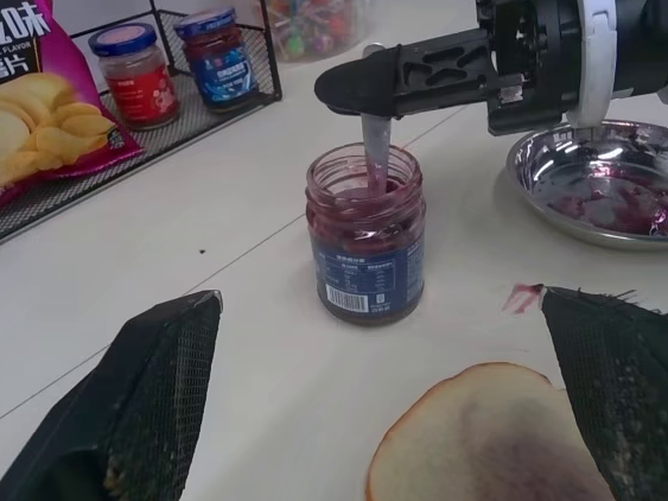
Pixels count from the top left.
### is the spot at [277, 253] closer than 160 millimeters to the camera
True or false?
False.

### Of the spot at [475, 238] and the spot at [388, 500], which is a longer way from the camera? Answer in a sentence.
The farther one is the spot at [475, 238].

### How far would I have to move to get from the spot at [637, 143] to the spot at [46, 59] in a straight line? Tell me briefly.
approx 423 millimeters

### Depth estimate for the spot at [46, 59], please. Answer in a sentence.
It's about 343 millimeters away.

